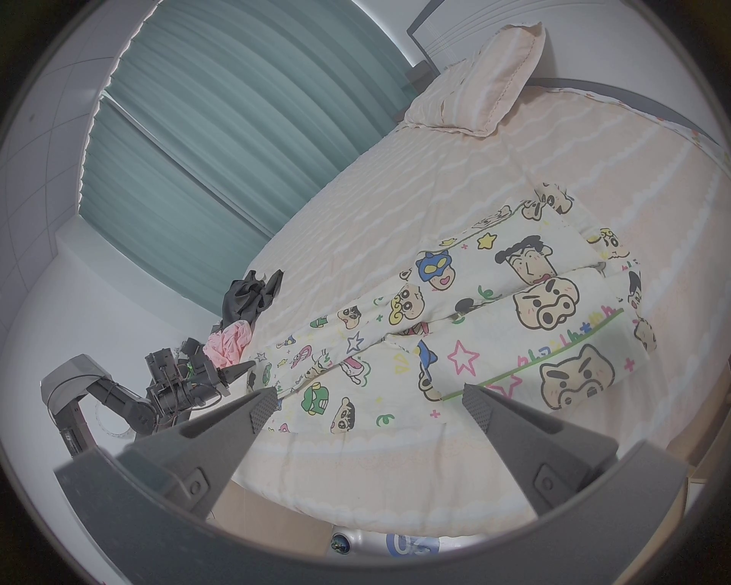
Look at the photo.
Question: is the surface at (476,293) behind the surface at (430,133) depth-wise
True or false?
Answer: false

Question: Guess how far the surface at (460,262) is from the lens. Use a full sentence.
Answer: The distance from the camera to the surface at (460,262) is 190 millimetres.

Question: Work out how far the surface at (371,149) is from the camera's viewpoint. Use a full sentence.
Answer: In camera coordinates, the surface at (371,149) has a depth of 985 millimetres.

Question: Has the surface at (420,462) got more than 320 millimetres of space between it and the camera? True or false?
Answer: false

Question: Please report the distance between the lens and the surface at (216,193). Use a full sentence.
Answer: In this image, the depth of the surface at (216,193) is roughly 1313 millimetres.

Question: Depth estimate for the surface at (196,185), please. Use a full sentence.
Answer: The surface at (196,185) sits 1221 millimetres from the camera.

Question: What's the 3D distance the surface at (476,293) to the surface at (420,462)? Reply in plain English.
Answer: Straight-line distance, the surface at (476,293) to the surface at (420,462): 161 millimetres.

Question: what's the real distance the surface at (460,262) to the surface at (371,149)
Use a full sentence.
Answer: The surface at (460,262) and the surface at (371,149) are 1124 millimetres apart.

